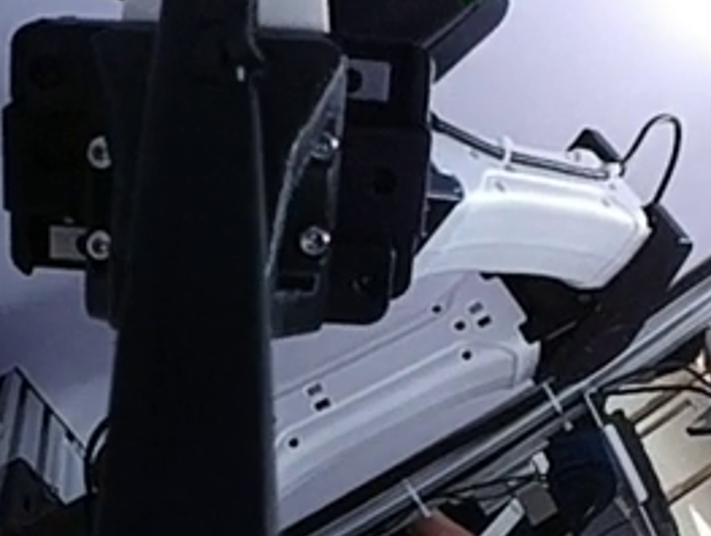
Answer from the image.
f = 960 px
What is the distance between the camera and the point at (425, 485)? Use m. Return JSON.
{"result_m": 0.822}
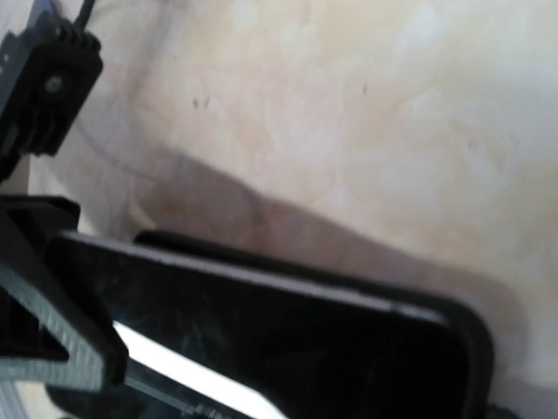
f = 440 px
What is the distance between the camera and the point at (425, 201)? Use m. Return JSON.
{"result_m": 0.110}
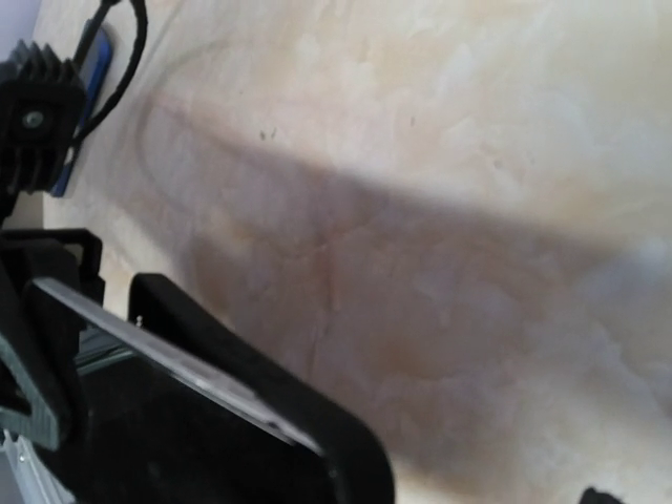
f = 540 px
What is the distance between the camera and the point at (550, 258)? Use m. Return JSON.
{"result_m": 0.139}
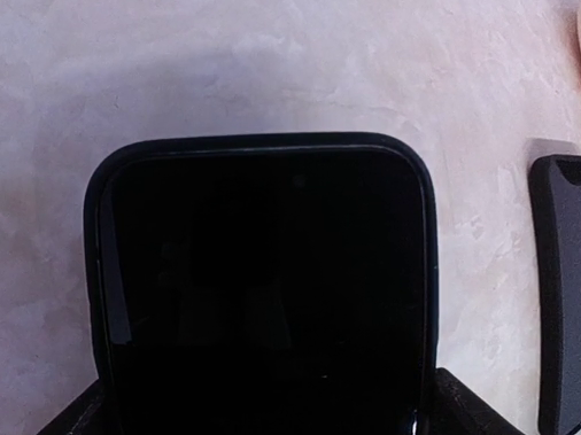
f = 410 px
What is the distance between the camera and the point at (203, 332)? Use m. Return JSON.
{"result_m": 0.083}
